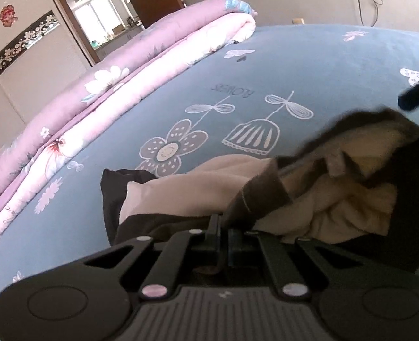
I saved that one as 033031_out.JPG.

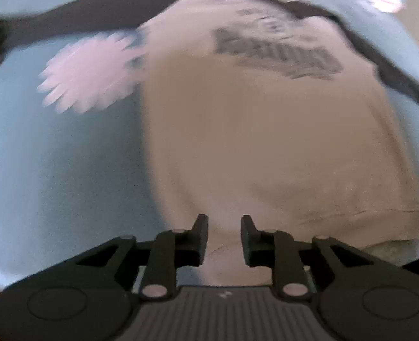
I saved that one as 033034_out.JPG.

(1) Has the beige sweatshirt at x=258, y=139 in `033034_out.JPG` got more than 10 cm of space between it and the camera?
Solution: Yep
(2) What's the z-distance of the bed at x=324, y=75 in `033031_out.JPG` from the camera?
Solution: 44.9 cm
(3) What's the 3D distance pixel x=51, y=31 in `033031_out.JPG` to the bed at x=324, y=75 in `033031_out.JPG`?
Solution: 227.3 cm
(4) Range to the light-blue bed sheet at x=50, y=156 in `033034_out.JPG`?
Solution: 22.2 cm
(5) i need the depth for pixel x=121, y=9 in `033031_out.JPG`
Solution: 343.4 cm
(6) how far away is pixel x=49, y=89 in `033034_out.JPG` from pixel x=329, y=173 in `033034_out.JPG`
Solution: 37.5 cm
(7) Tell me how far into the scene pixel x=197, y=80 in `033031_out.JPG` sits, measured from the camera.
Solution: 69.7 cm
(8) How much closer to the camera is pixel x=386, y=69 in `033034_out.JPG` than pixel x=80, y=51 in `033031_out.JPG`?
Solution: 142.4 cm
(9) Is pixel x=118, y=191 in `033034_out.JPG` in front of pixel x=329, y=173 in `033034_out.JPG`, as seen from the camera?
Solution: Yep
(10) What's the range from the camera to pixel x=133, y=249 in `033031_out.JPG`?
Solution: 8.4 cm
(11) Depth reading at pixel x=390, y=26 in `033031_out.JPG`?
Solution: 80.5 cm
